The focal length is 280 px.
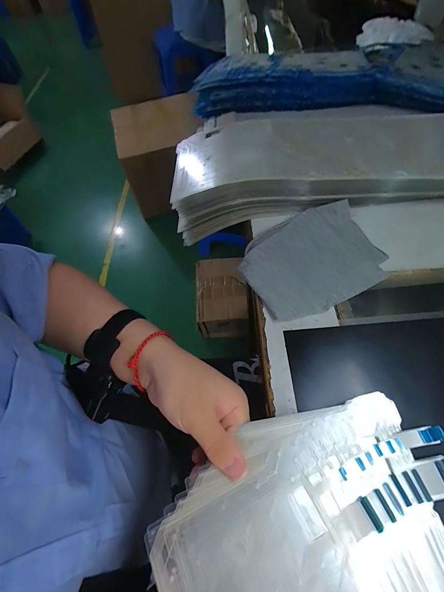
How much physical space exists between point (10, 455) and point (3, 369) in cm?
6.2

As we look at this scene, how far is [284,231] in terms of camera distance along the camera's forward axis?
0.36 meters

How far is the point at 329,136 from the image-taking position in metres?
0.37

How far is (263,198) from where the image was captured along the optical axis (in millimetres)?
361

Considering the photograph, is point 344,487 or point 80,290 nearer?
point 344,487

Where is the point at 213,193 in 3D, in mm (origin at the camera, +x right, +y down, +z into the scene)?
(-11, -133, 359)

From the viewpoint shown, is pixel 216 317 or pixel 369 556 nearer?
pixel 369 556

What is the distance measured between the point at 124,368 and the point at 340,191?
329 millimetres

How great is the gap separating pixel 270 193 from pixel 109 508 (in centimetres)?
39.6

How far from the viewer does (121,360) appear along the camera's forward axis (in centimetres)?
28.4

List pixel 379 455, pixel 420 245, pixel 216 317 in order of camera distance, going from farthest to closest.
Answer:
1. pixel 216 317
2. pixel 420 245
3. pixel 379 455

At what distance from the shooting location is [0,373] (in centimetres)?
20.6

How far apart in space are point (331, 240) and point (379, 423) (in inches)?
8.30

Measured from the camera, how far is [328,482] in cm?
20.6

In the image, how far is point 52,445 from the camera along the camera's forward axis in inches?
9.27

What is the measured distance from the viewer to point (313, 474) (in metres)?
0.21

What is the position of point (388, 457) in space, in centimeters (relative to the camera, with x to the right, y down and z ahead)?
(12.8, 12.4, 21.3)

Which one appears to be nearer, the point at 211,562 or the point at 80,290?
the point at 211,562

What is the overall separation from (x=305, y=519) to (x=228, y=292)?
0.91 meters

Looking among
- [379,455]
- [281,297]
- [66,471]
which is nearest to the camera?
[379,455]

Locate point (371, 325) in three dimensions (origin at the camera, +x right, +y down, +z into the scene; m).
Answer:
(0.159, 0.031, 0.294)

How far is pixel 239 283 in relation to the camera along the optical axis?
43.42 inches

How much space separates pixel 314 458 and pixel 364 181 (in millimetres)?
304
